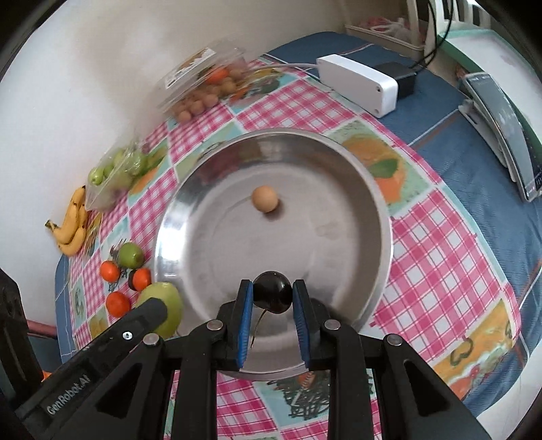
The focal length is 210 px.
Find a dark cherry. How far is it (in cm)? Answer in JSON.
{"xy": [272, 296], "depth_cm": 11.8}
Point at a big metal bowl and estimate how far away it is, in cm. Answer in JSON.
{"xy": [338, 162], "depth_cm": 16.8}
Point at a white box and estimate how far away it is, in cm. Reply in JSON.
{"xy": [357, 83], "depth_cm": 18.3}
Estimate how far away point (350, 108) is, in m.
0.214
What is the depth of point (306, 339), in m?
0.077
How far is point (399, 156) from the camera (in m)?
0.174
